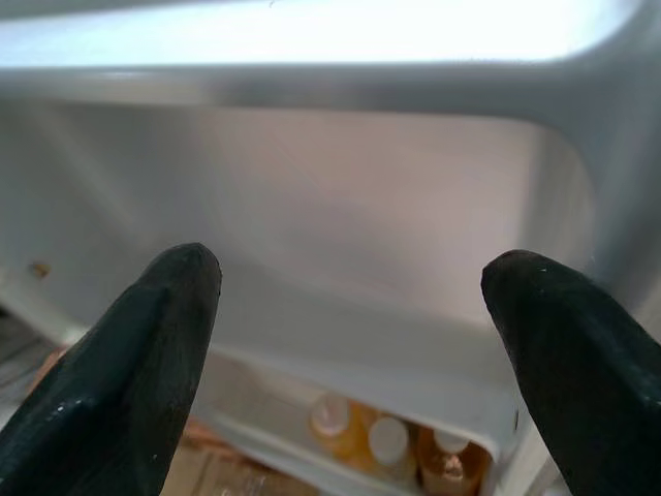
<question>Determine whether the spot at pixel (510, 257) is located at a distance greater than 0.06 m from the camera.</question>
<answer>Yes.</answer>
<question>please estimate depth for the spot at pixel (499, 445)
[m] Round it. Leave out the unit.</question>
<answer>0.25</answer>
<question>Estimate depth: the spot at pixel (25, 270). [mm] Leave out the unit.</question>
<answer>319</answer>
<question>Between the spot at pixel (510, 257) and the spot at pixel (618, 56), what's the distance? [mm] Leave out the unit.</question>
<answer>45</answer>
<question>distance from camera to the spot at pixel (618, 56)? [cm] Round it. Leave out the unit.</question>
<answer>8</answer>
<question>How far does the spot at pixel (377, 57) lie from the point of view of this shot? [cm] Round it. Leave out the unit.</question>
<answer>10</answer>
